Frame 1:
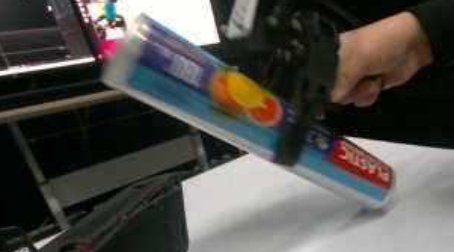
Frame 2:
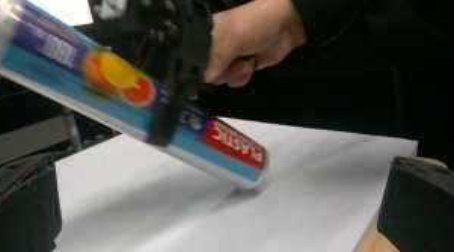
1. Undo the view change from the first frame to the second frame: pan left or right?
left
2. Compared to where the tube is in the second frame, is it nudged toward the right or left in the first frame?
right
